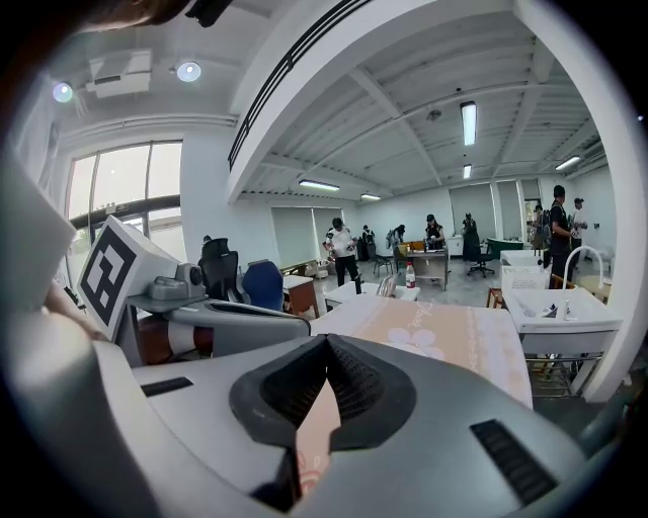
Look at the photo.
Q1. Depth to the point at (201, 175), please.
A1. About 290.8 cm from the camera.

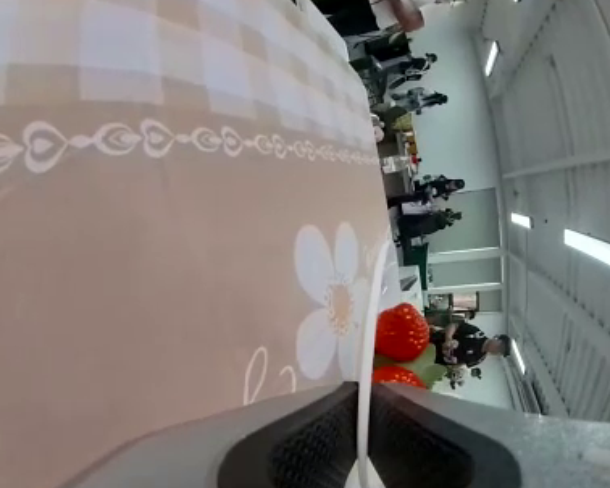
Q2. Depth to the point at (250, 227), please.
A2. About 16.0 cm from the camera.

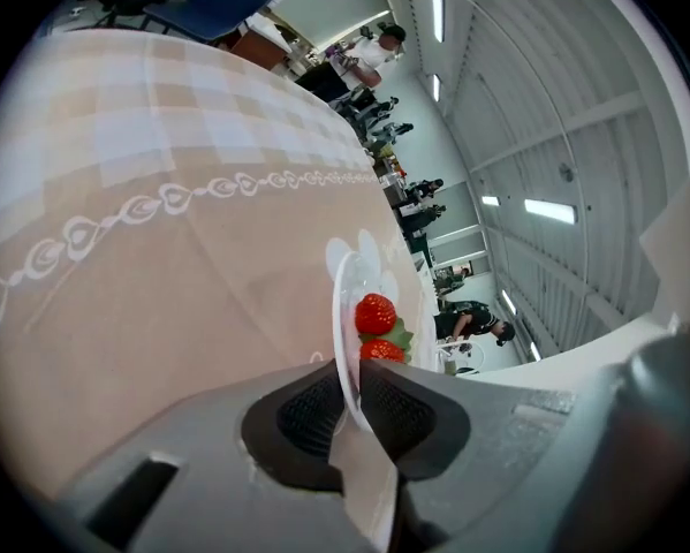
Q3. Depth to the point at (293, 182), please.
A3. About 14.8 cm from the camera.

